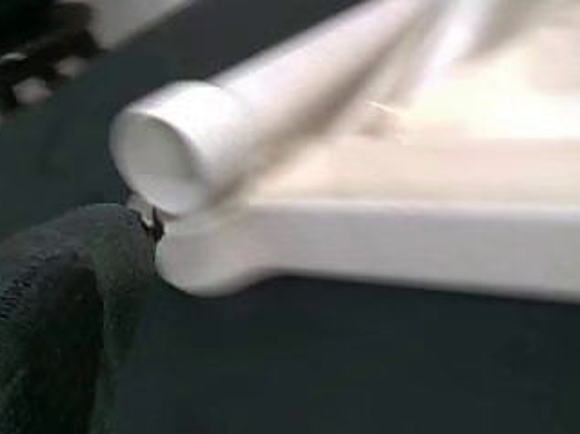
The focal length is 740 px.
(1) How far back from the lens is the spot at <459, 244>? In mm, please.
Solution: 227 millimeters.
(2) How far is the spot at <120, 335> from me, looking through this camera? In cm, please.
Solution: 8.8 centimeters.
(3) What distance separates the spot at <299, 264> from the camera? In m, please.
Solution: 0.263 meters.
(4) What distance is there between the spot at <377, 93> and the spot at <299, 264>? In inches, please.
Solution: 4.6 inches.
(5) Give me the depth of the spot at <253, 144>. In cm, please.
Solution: 30.6 centimeters.
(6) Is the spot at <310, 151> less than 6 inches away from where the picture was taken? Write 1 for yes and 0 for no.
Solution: 0
